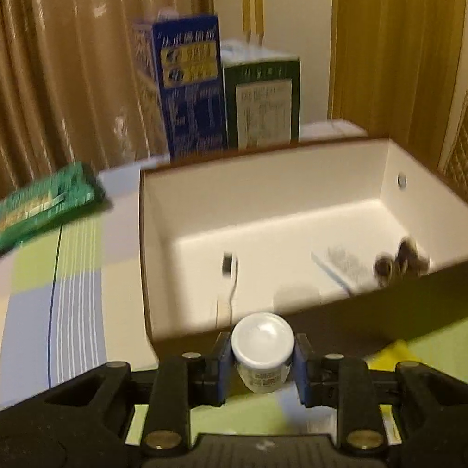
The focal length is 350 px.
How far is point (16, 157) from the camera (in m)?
1.138
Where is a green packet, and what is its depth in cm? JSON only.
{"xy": [40, 202], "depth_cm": 46.4}
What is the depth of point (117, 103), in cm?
126.3
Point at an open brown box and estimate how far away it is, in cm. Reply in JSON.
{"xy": [360, 313], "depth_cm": 25.3}
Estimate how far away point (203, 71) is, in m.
0.420
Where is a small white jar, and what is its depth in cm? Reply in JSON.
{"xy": [263, 350], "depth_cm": 12.2}
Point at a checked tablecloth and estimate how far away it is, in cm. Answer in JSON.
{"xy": [36, 313], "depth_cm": 36.6}
